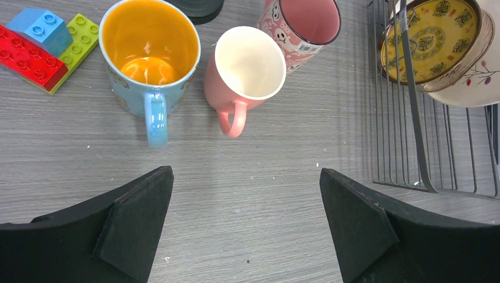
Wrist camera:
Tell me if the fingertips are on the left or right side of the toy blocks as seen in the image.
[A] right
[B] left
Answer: [A] right
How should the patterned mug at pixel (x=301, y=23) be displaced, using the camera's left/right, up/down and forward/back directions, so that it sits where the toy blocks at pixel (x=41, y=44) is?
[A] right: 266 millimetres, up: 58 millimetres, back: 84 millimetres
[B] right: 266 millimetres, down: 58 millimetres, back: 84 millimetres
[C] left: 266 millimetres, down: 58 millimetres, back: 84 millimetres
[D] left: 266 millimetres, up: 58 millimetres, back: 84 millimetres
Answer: [C] left: 266 millimetres, down: 58 millimetres, back: 84 millimetres
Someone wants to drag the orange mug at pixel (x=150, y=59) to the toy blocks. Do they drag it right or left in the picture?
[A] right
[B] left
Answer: [B] left
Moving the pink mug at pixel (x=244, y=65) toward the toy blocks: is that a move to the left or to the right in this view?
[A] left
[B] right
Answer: [A] left
